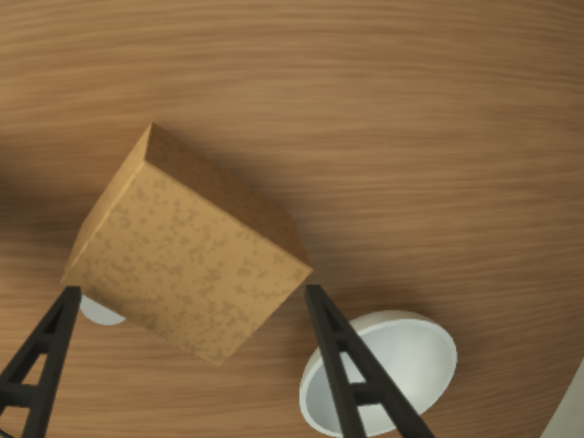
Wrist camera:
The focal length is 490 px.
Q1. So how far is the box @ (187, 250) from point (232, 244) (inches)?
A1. 0.6 inches.

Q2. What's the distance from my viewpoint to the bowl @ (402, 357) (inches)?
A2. 10.3 inches.

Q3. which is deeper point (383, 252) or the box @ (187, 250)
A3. Point (383, 252).

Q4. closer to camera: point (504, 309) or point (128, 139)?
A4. Point (128, 139).

